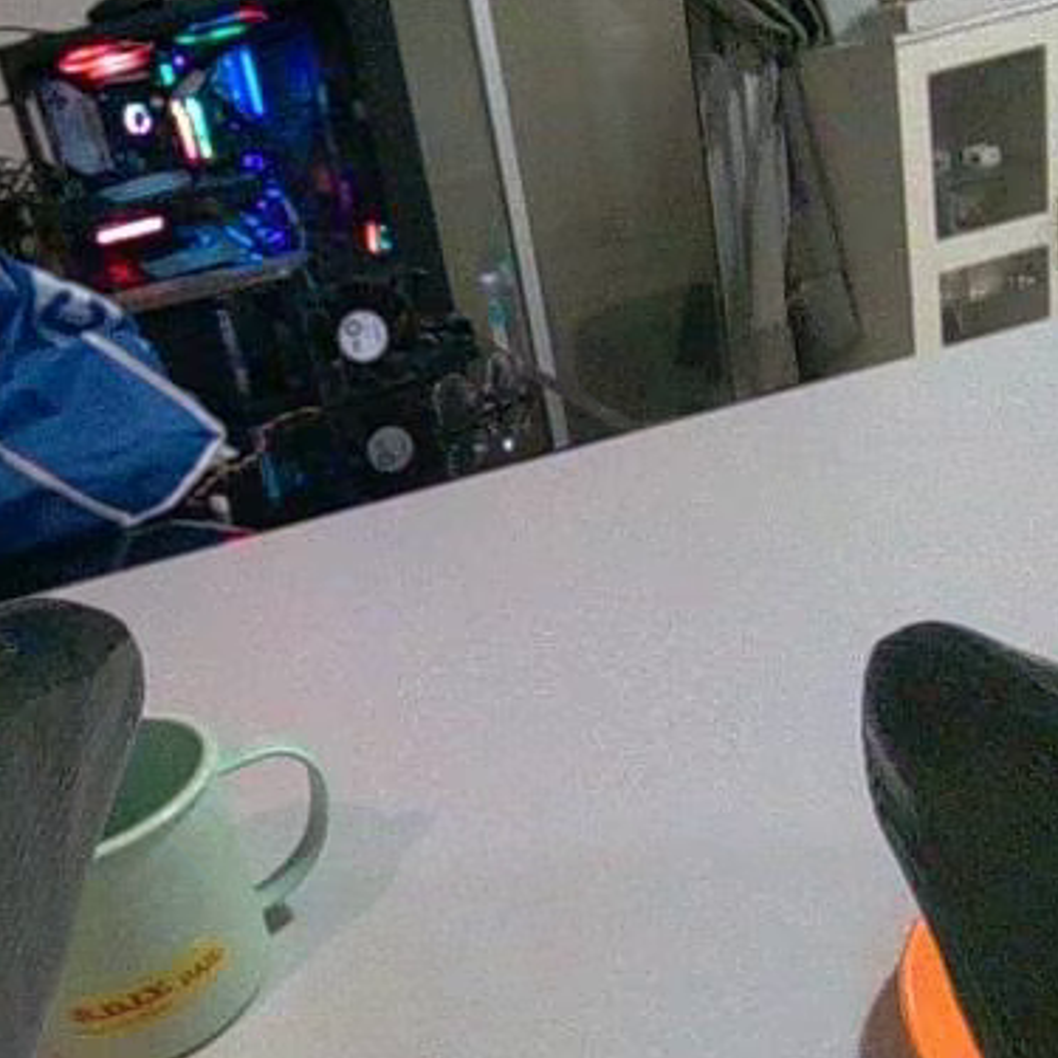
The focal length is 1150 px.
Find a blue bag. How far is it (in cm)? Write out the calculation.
Pixel: (12, 421)
Opposite edges: (28, 266), (28, 551)
Size in pixels = 551 - 266 = 285 px
Real size ≈ 21.4 cm
Distance from the camera = focal length · real size / size in pixels = 1150 · 21.4 / 285 = 86.4 cm
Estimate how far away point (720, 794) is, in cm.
38.4
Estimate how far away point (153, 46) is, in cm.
120.2
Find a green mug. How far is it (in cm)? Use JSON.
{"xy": [167, 932], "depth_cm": 32.0}
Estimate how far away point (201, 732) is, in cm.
35.1
